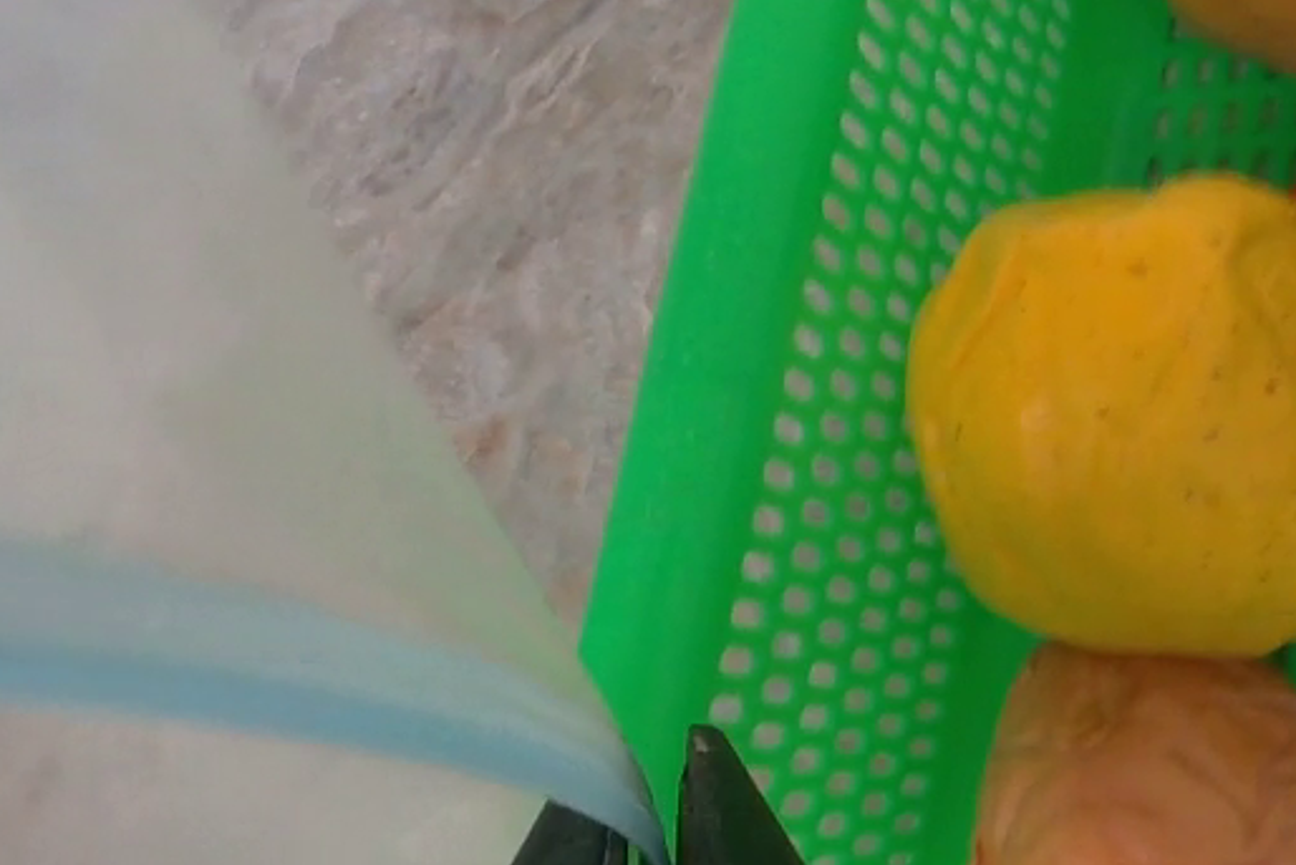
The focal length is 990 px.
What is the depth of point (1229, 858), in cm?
13.1
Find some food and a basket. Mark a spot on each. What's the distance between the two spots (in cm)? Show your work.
Food: at (1168, 407), depth ≈ 12.6 cm
Basket: at (951, 49), depth ≈ 18.3 cm
Gap across the image ≈ 6.8 cm
Depth gap = 18.3 − 12.6 = 5.7 cm
Total distance = √(gap across the image² + depth gap²) = √(6.8² + 5.7²) = 8.9 cm
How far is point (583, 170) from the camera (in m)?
0.308
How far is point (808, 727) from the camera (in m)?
0.162
